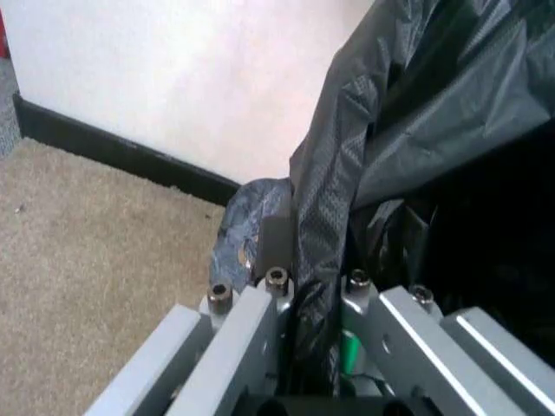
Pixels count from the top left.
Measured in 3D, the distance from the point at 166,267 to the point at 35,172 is 10.1 inches.
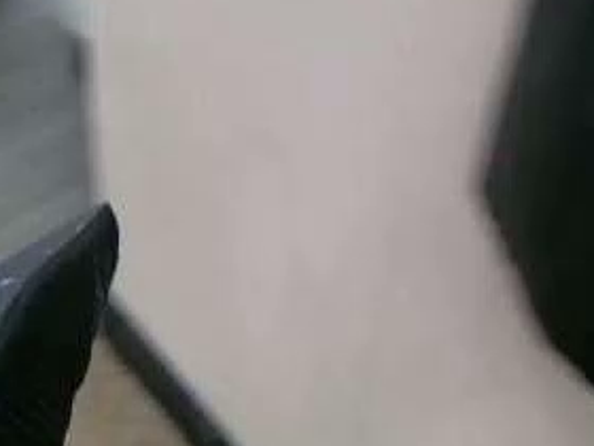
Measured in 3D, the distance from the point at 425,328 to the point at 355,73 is 4.7 inches.
